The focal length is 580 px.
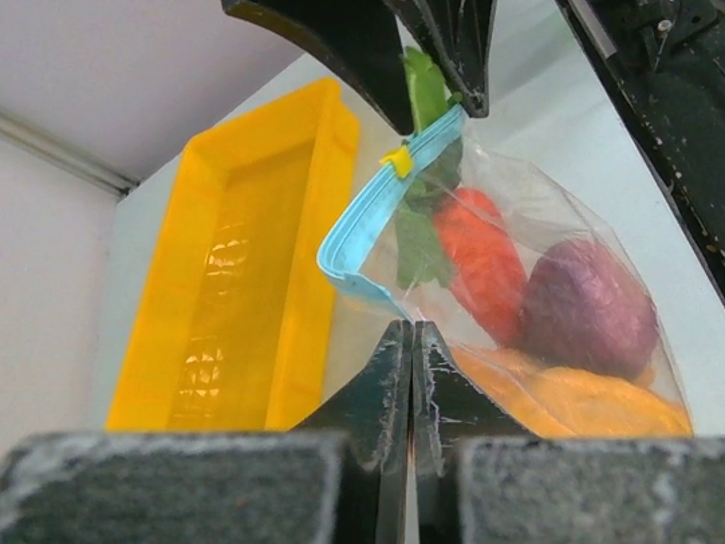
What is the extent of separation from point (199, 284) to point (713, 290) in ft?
1.787

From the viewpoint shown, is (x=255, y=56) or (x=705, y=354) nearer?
(x=705, y=354)

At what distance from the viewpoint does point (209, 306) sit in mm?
674

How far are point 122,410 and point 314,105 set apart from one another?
0.372 metres

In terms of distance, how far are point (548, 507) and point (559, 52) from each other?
1.712 ft

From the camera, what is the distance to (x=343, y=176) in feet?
1.901

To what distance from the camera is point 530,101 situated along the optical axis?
0.484 meters

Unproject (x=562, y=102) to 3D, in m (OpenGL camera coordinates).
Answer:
(0.167, 0.141, -0.463)

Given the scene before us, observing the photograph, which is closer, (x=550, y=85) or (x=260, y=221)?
(x=550, y=85)

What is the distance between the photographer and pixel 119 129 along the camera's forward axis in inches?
35.69

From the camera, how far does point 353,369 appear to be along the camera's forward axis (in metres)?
0.507

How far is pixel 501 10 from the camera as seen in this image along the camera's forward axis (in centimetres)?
54.9

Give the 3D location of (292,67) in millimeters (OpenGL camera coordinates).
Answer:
(-89, 267, -759)

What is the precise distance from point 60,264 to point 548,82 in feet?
2.305

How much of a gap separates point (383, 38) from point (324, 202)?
0.235 meters

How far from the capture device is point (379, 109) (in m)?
0.322

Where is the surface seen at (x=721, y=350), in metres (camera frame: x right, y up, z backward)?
(0.215, -0.047, -0.325)

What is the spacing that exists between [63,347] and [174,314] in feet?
0.736

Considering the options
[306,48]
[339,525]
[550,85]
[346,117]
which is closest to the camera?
[339,525]

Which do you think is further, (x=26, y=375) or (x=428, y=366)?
(x=26, y=375)

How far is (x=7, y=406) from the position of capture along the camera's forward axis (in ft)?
2.336

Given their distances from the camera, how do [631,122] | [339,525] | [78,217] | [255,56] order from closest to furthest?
[339,525] → [631,122] → [255,56] → [78,217]

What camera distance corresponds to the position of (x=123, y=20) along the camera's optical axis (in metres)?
0.769
